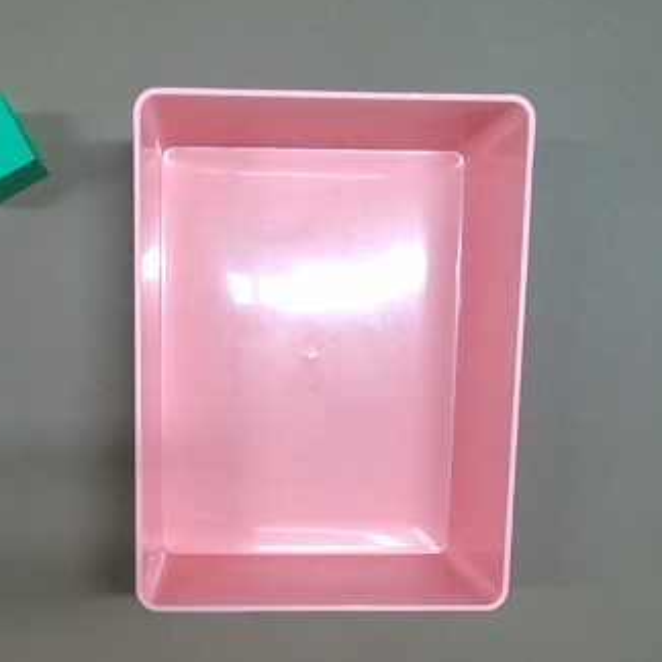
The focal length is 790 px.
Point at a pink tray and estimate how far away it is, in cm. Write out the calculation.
Position in the image: (148, 364)
Opposite edges: (334, 92), (334, 609)
Size in pixels = 609 − 92 = 517 px
True size ≈ 31.9 cm
Depth = focal length × true size ÷ size in pixels = 790 × 31.9 ÷ 517 = 48.7 cm
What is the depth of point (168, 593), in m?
0.526
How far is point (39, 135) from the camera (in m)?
0.555
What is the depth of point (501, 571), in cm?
51.1
